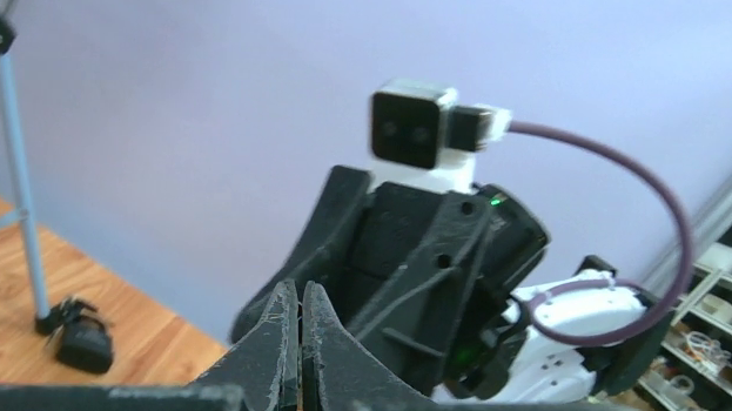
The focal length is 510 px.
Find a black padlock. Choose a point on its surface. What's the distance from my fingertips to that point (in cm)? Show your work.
Where the fingertips would meet: pixel (301, 294), depth ≈ 14.9 cm
Black padlock: pixel (84, 352), depth ≈ 53.2 cm
Ahead = object depth - fingertip depth = 53.2 - 14.9 = 38.3 cm
Right of the fingertips ≈ -23.3 cm
Down from the fingertips ≈ 10.7 cm
Distance = sqrt(ahead^2 + right^2 + down^2) = sqrt(38.3^2 + (-23.3)^2 + 10.7^2) = 46.1 cm
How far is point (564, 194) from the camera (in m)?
0.73
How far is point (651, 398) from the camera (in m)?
3.83
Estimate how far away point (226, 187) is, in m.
0.77
